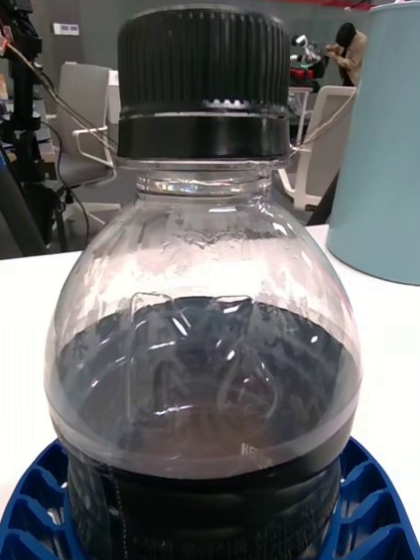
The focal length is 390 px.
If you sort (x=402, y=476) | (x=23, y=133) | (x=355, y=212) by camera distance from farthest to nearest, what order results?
(x=23, y=133) → (x=355, y=212) → (x=402, y=476)

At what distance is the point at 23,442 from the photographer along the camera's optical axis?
0.666ft

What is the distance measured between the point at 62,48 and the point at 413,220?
6.150 metres

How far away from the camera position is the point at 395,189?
13.63 inches

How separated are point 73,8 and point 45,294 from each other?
6.194 m

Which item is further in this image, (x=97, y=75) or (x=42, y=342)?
(x=97, y=75)

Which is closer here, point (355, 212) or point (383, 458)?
point (383, 458)

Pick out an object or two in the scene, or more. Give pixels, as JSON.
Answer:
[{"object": "bottle", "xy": [207, 352]}]

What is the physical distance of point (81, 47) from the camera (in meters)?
5.423

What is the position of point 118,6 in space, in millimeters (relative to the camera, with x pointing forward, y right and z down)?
(5591, -1291, -3862)

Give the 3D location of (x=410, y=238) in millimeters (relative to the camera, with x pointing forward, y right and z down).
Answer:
(358, 184, -38)

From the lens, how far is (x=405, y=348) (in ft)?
0.953

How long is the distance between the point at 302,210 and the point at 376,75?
1.783m

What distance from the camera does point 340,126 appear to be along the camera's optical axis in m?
1.830

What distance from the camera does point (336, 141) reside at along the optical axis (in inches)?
73.64

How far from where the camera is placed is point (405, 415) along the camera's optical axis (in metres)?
0.230

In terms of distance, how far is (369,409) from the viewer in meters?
0.233

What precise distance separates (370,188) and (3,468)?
35.4 cm
